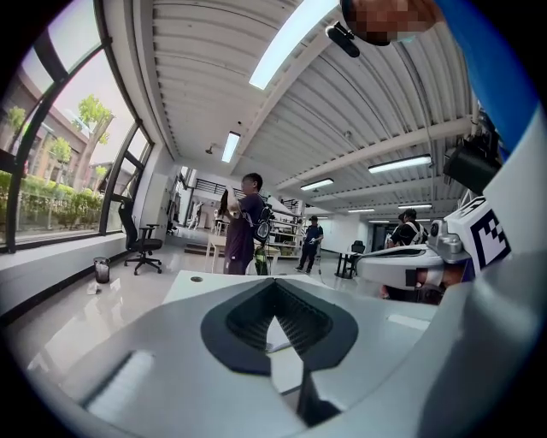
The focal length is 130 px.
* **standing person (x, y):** column 245, row 224
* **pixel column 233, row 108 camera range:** 170 centimeters.
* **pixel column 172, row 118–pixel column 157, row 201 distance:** 183 centimeters.
